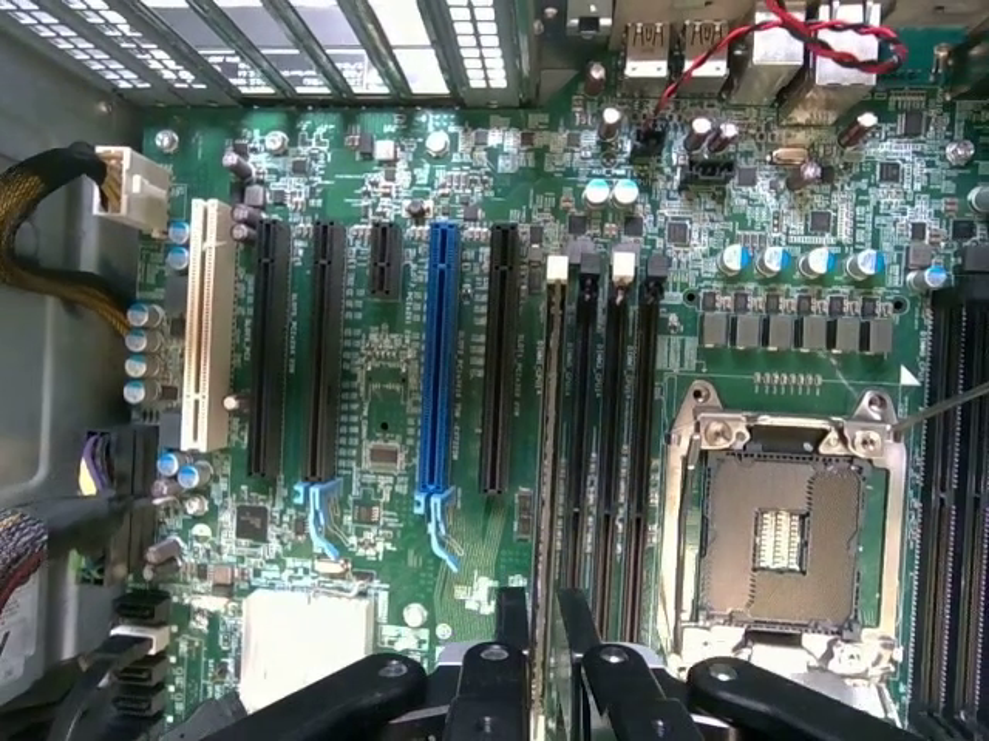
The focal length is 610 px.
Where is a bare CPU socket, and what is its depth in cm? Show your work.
Location: (781, 533)
Edge pixels: (663, 520), (901, 530)
Span in pixels = √((901 - 663)² + (530 - 520)²) = 238 px
Physical span ≈ 7.7 cm
Distance = focal length × physical span / span in pixels = 610 × 7.7 / 238 = 19.7 cm
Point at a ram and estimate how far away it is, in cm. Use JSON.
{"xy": [552, 434], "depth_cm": 20.6}
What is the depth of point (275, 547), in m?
0.22
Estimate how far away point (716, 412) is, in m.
0.20
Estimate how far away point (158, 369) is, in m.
0.22
